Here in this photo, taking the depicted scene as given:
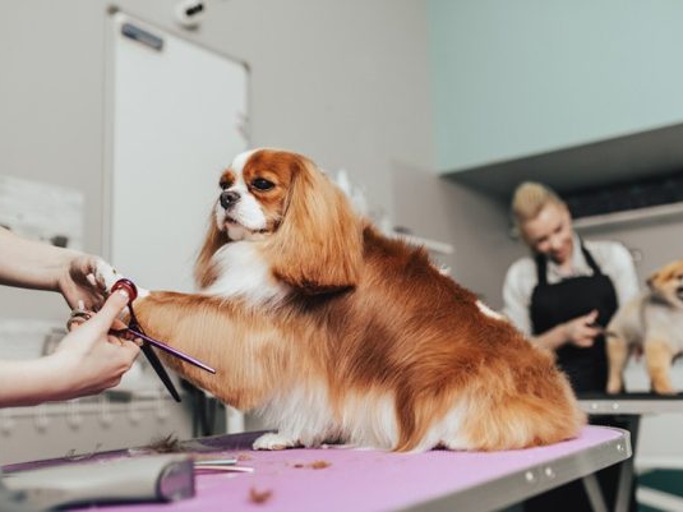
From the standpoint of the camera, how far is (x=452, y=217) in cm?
405

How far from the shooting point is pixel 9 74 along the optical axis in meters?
1.98

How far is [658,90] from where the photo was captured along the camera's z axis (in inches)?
131

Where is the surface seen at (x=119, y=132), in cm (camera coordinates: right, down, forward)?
(-71, -40, 225)

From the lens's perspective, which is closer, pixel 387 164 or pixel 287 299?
pixel 287 299

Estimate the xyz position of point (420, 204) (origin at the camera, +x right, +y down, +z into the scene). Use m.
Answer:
(0.42, -0.27, 3.78)

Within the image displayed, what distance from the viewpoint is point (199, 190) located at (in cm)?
250

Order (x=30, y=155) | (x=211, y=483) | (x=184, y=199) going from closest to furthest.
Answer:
(x=211, y=483), (x=30, y=155), (x=184, y=199)

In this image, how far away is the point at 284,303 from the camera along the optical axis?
116 cm

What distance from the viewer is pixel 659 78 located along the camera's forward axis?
334cm

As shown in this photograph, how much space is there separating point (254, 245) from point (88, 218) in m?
1.09

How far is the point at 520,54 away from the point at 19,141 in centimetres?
270

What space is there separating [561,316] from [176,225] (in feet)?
5.39

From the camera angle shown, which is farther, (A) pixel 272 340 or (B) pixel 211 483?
(A) pixel 272 340

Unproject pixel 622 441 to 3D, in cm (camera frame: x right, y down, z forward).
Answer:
(46, 31, 116)

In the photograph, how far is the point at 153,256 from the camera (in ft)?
7.49

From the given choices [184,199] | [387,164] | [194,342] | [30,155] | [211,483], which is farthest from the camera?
[387,164]

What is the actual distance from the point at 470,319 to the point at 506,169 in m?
2.91

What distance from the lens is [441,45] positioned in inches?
162

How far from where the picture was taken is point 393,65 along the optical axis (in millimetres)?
3780

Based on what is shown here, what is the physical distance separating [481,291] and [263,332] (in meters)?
3.18

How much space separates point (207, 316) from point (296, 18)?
2.34 metres

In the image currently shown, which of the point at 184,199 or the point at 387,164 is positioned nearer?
the point at 184,199
